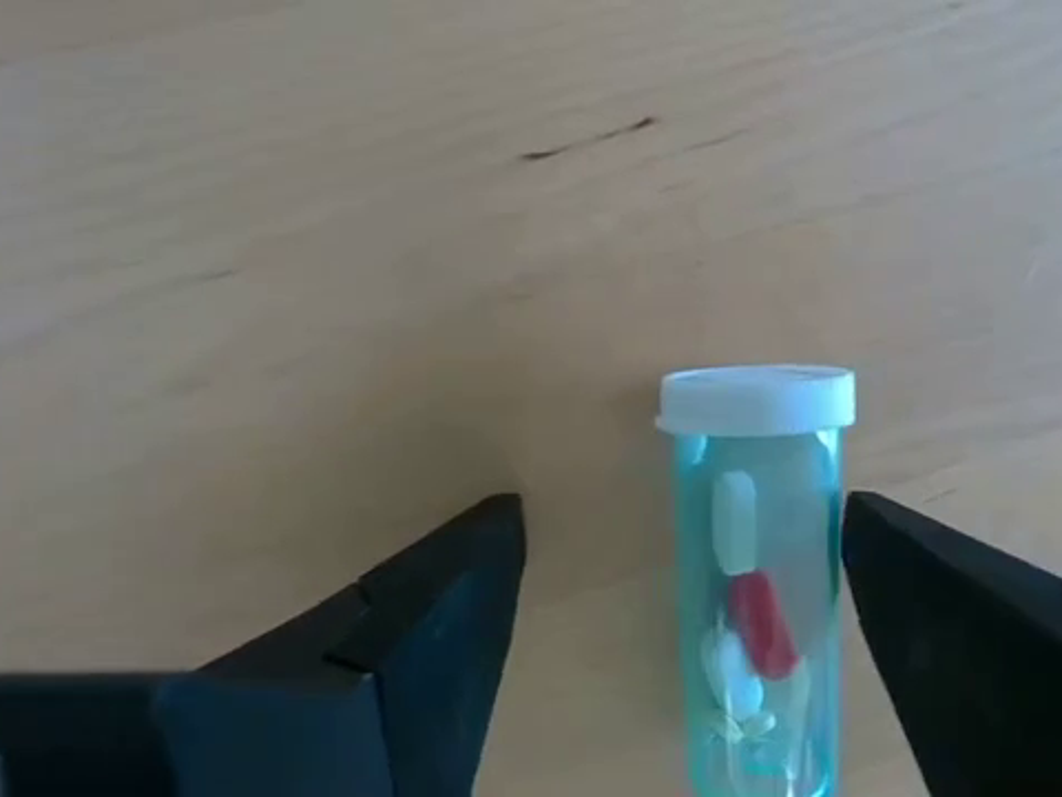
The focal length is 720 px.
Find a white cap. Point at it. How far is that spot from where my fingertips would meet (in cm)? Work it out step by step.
Where the fingertips would meet: pixel (676, 530), depth ≈ 11.0 cm
White cap: pixel (744, 399), depth ≈ 9.5 cm
Ahead = object depth - fingertip depth = 9.5 - 11.0 = -1.5 cm
Right of the fingertips ≈ 0.8 cm
Down from the fingertips ≈ -2.0 cm
Total distance = sqrt(ahead^2 + right^2 + down^2) = sqrt((-1.5)^2 + 0.8^2 + (-2.0)^2) = 2.6 cm
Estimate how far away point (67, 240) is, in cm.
9.6
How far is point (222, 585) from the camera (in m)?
0.10
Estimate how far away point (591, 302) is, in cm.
10.9
